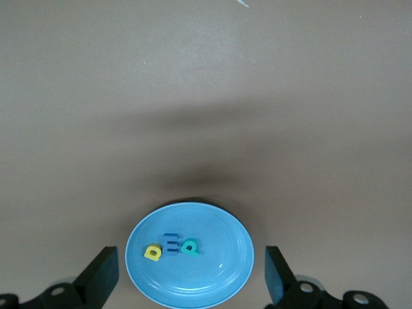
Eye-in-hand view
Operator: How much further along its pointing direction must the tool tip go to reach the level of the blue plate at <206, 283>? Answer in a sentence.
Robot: The axial distance from the jaws to the blue plate at <206, 283> is 0.239 m.
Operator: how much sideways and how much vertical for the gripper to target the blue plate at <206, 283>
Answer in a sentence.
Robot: Relative to where the gripper currently aims, the blue plate at <206, 283> lies 0.007 m to the right and 0.172 m down.
